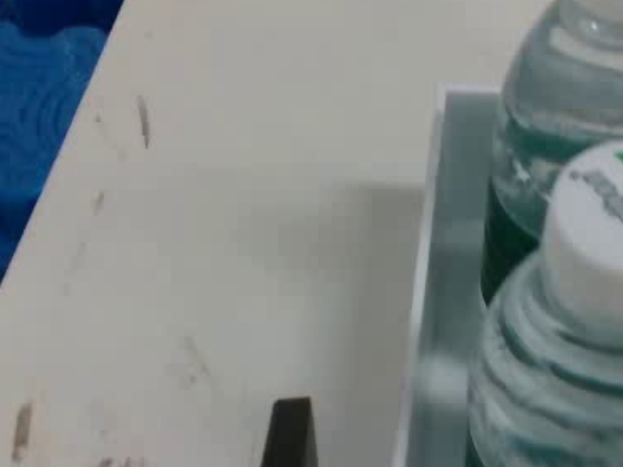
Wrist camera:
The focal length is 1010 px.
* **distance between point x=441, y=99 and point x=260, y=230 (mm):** 112
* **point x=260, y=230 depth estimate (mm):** 426
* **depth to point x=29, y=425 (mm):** 383
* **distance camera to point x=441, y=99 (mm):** 347
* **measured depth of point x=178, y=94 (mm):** 477
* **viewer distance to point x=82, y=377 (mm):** 393
